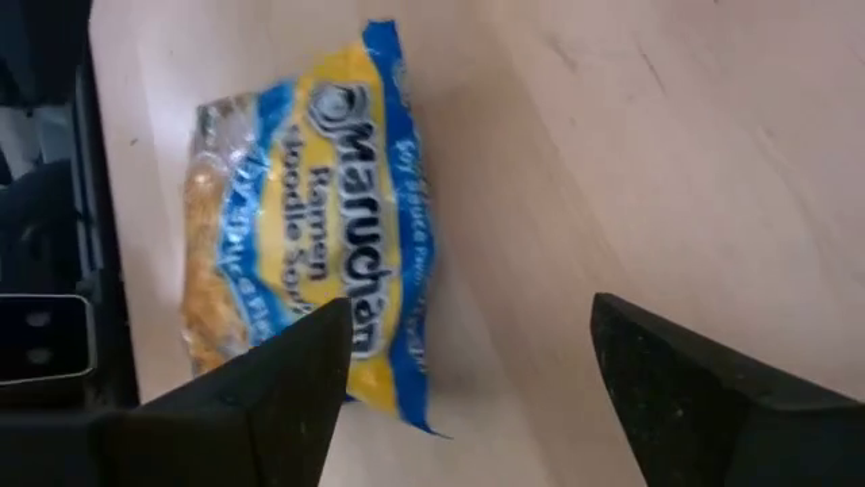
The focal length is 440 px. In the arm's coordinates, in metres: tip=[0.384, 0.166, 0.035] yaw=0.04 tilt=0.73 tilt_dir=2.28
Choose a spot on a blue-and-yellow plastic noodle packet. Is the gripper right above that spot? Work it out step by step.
Blue-and-yellow plastic noodle packet: at (311, 232)
Going straight down, the gripper lands at: (521, 321)
Gap right in the picture ≈ -0.050 m
Gap up in the picture ≈ 0.026 m
Picture right, in the arm's axes = (cos(yaw), sin(yaw)) = (cos(0.04), sin(0.04)) = (0.999, 0.040)
Picture up, in the arm's axes = (-sin(yaw), cos(yaw)) = (-0.040, 0.999)
Move = gap right × picture right + gap up × picture up = -0.050 × (0.999, 0.040) + 0.026 × (-0.040, 0.999) = (-0.051, 0.024) m
New position = tip + move = (0.384, 0.166) + (-0.051, 0.024) = (0.333, 0.190) m
Length of the move = √((-0.051)² + 0.024²) = 0.056 m
Lined up (within 0.02 m)? 0.056 ≥ 0.02, so no
